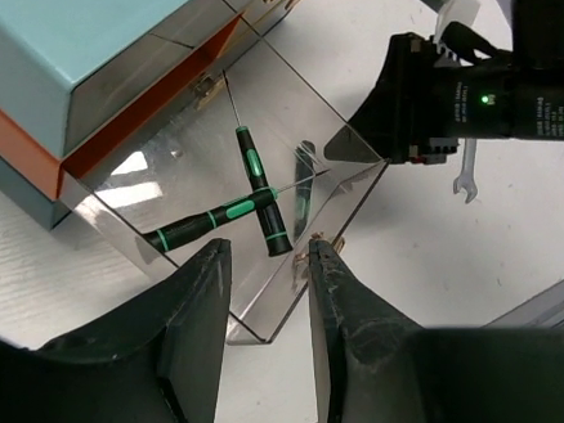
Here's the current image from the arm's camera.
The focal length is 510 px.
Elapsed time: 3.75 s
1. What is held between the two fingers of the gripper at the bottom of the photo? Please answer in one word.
Nothing.
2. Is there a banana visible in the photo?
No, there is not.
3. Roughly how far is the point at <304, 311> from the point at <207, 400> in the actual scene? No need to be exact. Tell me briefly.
~354 millimetres
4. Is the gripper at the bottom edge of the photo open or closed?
The gripper is open.
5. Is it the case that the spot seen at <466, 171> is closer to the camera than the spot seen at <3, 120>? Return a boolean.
False
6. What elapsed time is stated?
The stated elapsed time is 3.75 s.
